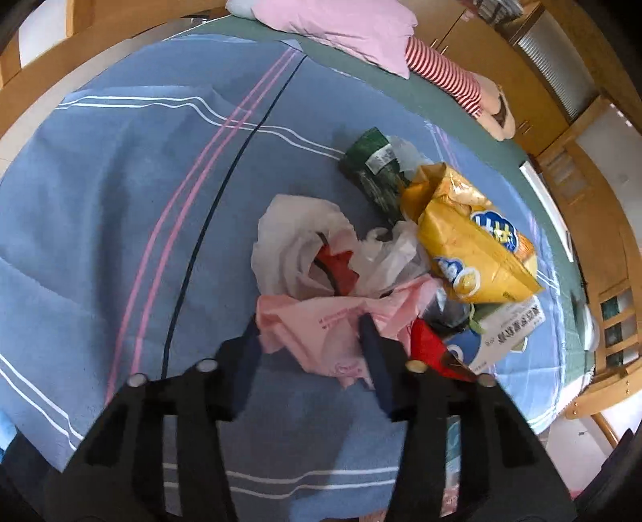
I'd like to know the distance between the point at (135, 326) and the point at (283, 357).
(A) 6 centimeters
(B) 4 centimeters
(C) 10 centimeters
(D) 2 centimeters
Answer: (C)
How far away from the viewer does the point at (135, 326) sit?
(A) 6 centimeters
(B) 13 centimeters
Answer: (B)
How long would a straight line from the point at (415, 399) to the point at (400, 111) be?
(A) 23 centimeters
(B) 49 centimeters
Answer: (B)
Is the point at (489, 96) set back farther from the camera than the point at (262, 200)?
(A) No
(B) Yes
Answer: (B)
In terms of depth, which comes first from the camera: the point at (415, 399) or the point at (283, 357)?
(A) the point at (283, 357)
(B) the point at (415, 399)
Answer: (B)
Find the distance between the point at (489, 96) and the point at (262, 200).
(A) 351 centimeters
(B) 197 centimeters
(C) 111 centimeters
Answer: (C)
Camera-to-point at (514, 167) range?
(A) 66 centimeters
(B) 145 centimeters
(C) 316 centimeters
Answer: (A)
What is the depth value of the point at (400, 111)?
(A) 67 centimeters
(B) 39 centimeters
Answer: (B)
